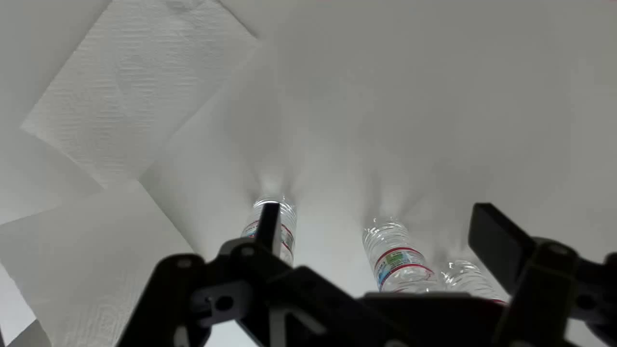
Given 120 centimeters, is the spot at pixel column 445, row 284 nearer the camera than that? Answer: Yes
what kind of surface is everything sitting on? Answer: it's a smooth, pale grey surface that's a bit shiny.
When you look at this picture and think about how far things are from the camera, which would you say is nearer, the spot at pixel column 167, row 72 or the spot at pixel column 310, row 227? Answer: The spot at pixel column 167, row 72
What is the Euclidean distance between the spot at pixel column 133, row 316 and the textured white sheet at column 140, row 91? Answer: 42.1 centimeters
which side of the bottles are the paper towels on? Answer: to the left of them
What's the depth of the textured white sheet at column 140, row 91 in this frame? Answer: 44.5 centimeters
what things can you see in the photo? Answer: clear plastic bottles, white paper towels and a black gripper
